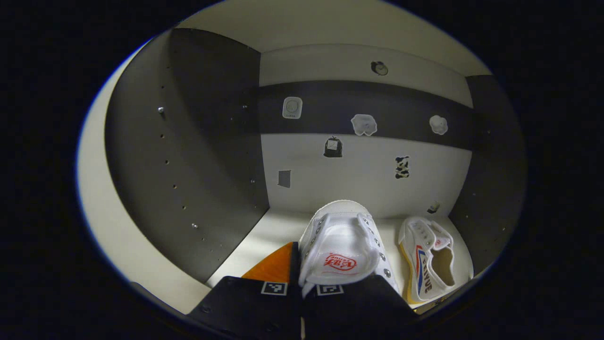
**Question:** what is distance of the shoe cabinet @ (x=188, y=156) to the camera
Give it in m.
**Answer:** I'd say 0.132 meters.

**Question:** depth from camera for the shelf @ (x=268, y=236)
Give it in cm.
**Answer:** It's roughly 25.7 centimeters from the lens.

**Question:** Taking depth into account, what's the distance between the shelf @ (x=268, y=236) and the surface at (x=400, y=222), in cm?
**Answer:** Around 28.1 centimeters.

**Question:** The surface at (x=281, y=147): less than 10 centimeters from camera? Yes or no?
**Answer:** No

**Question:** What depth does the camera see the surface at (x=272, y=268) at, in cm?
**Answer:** Around 8.1 centimeters.

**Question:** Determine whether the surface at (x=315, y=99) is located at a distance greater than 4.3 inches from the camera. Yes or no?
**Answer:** Yes

